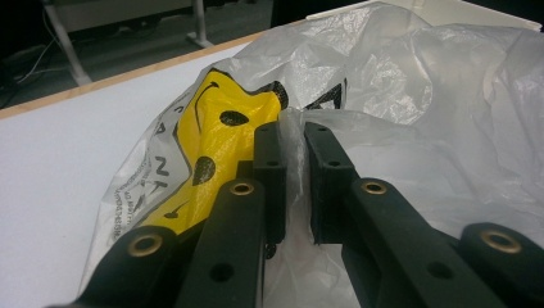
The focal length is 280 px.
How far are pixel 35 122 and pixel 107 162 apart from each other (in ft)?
0.354

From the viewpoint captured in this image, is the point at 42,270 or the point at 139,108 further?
the point at 139,108

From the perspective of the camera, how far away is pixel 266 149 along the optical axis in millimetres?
91

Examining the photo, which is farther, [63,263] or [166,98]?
[166,98]

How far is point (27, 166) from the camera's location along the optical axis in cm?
25.6

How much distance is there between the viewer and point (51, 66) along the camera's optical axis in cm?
153.9

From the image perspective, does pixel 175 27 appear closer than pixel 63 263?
No

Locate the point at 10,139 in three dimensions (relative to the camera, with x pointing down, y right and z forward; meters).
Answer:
(-0.015, -0.262, 0.277)

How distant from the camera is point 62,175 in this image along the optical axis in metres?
0.253

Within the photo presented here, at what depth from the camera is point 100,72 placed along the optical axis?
1.542 m

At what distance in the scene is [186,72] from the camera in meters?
0.391

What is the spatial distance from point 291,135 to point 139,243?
0.062m

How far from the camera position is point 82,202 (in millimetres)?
235

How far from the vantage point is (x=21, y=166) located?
255 millimetres

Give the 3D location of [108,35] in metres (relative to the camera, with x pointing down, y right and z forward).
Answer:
(-0.782, -1.076, 1.817)

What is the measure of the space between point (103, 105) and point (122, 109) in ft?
0.080

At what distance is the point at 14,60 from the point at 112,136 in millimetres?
1833
